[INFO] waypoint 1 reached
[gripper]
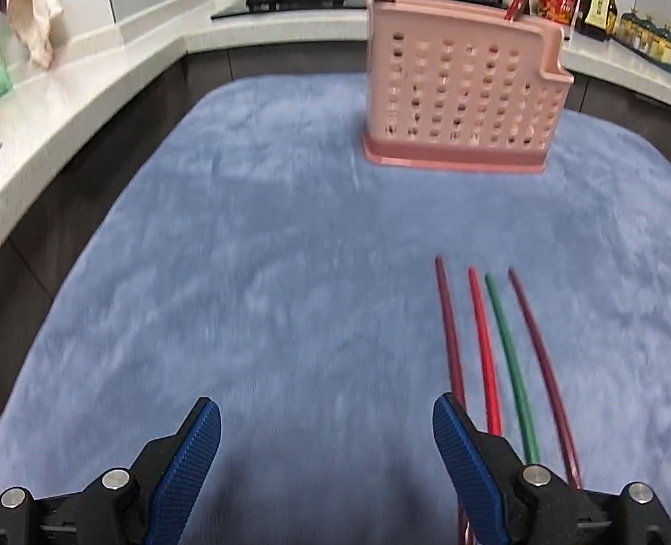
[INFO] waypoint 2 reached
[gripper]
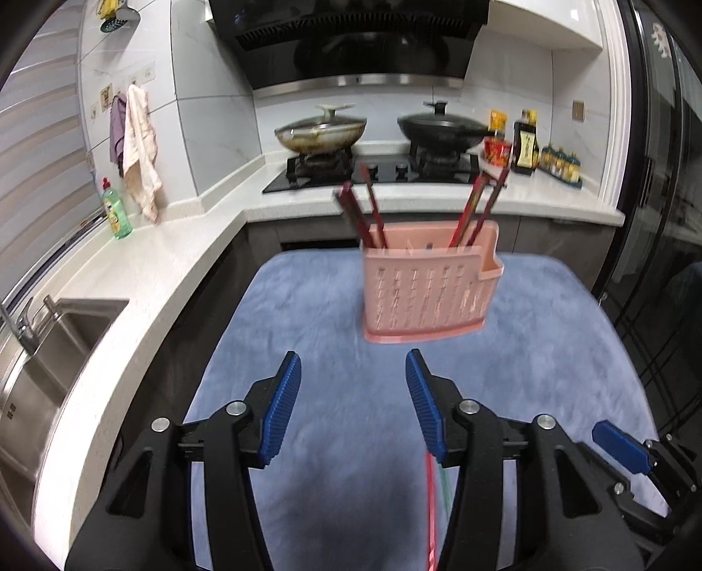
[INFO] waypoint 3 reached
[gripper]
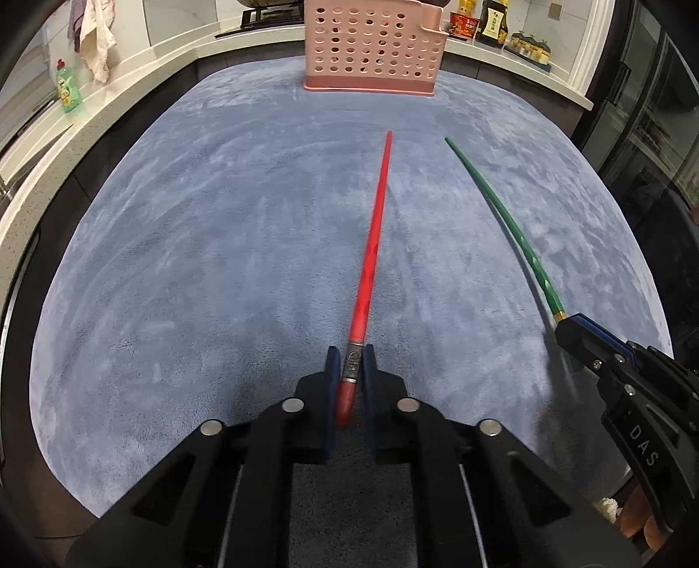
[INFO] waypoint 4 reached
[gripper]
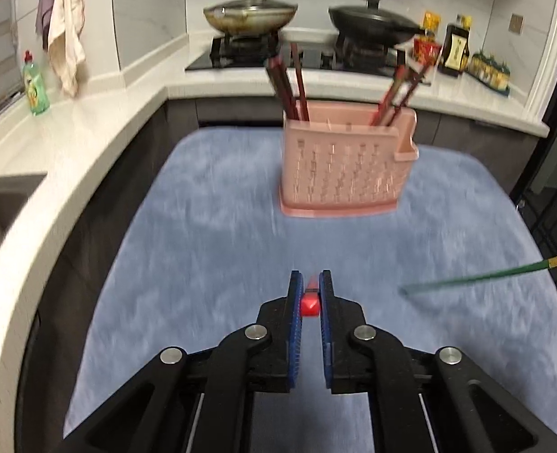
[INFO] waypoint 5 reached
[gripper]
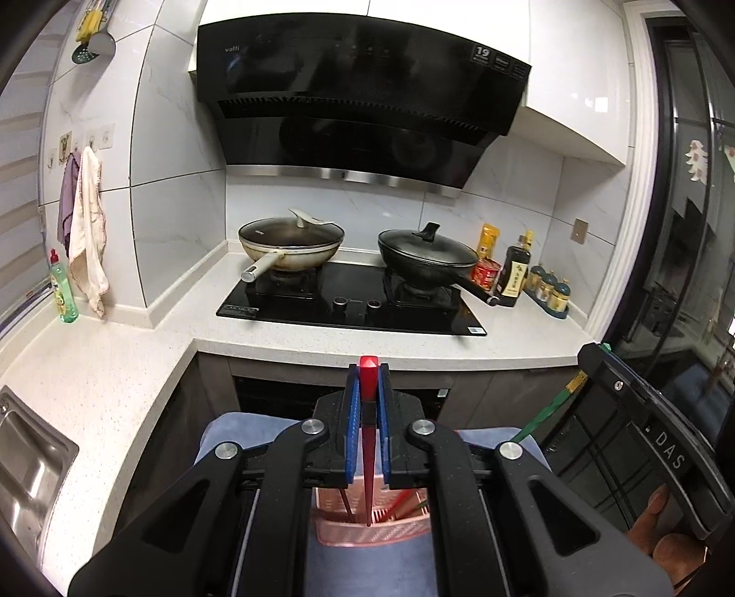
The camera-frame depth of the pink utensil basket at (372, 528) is 24 centimeters.
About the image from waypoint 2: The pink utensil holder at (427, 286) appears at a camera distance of 31 centimeters.
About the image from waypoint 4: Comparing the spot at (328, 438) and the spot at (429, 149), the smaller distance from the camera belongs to the spot at (328, 438).
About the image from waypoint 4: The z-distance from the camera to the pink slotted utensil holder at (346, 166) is 33 centimeters.
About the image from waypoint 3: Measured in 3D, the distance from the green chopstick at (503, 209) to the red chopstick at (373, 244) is 12 centimeters.
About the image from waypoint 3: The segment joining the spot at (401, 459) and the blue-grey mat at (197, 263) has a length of 15 centimeters.
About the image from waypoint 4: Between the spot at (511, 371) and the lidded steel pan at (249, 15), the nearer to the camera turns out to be the spot at (511, 371).
